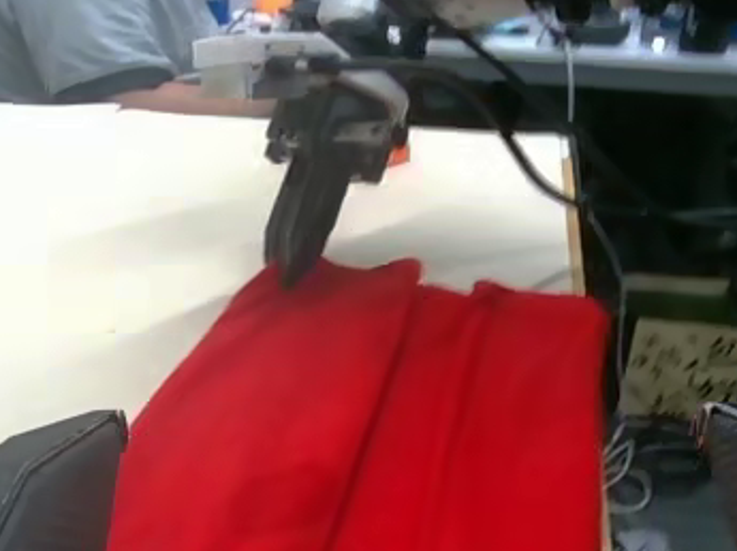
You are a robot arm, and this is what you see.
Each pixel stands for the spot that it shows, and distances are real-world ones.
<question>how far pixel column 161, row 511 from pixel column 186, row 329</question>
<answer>5.8 inches</answer>
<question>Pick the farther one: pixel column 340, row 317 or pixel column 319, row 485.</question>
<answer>pixel column 340, row 317</answer>
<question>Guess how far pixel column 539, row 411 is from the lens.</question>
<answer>13.4 inches</answer>
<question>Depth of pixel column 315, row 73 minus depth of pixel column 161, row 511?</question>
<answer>4.4 inches</answer>
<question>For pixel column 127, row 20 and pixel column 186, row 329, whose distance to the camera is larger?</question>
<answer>pixel column 127, row 20</answer>
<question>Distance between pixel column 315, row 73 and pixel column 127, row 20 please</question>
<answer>22.6 inches</answer>
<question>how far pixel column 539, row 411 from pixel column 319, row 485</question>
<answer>4.0 inches</answer>
